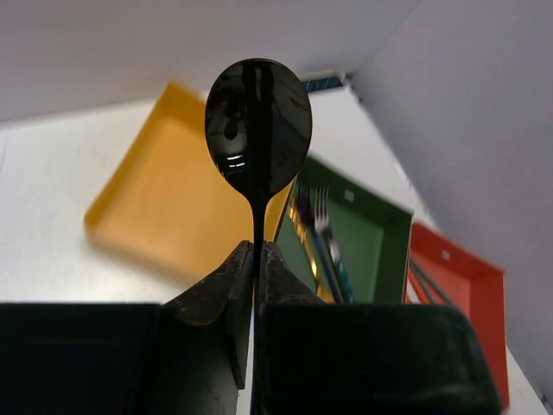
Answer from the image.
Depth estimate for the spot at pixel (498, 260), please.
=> 22.8 in
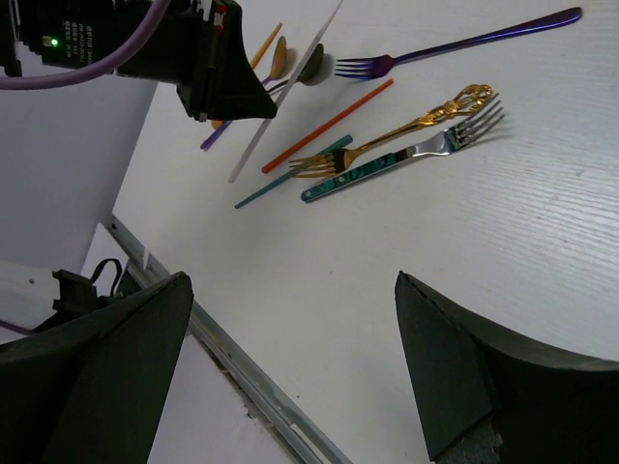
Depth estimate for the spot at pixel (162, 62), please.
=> 11.8 in
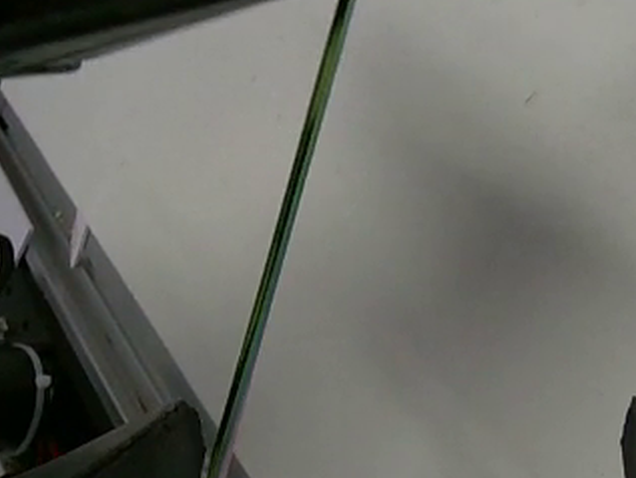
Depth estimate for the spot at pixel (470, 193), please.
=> 11.7 in
